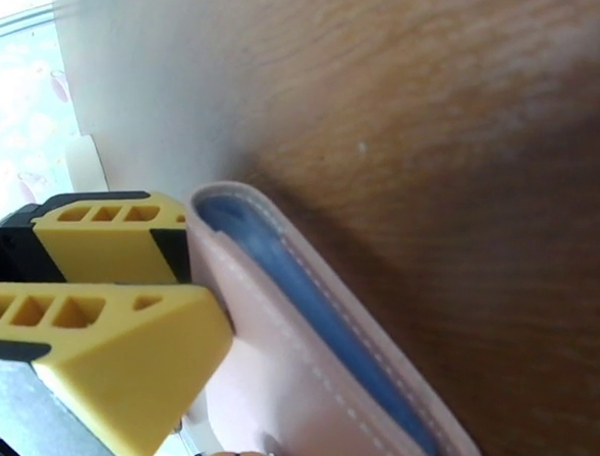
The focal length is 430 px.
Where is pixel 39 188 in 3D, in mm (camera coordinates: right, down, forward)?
(-416, -67, 597)

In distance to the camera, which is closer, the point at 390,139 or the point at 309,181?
the point at 390,139

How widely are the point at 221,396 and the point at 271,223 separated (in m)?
0.064

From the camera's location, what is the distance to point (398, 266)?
64 millimetres

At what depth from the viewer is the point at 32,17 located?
55.7cm

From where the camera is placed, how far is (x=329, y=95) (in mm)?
65

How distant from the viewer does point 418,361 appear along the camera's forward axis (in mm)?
66

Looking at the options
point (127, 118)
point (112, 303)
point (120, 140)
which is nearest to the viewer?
point (112, 303)

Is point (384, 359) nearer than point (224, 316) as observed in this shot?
Yes

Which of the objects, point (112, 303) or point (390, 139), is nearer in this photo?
point (390, 139)

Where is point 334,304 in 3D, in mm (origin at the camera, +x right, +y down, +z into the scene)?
(6, 13, 74)

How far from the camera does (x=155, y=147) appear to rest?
0.175 metres

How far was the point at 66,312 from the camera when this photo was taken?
2.97 inches

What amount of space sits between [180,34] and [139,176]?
0.471 ft

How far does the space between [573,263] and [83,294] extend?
0.275 feet

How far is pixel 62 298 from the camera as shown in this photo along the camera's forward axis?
76 millimetres

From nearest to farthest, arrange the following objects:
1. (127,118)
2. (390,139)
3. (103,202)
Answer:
(390,139), (103,202), (127,118)

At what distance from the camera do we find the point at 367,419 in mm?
61

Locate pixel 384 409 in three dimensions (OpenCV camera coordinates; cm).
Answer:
(1.4, 2.8, 6.2)

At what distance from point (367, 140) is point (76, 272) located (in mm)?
91

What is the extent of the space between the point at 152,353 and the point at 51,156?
2.186ft

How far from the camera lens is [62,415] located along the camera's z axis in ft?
0.226

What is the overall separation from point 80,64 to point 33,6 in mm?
367
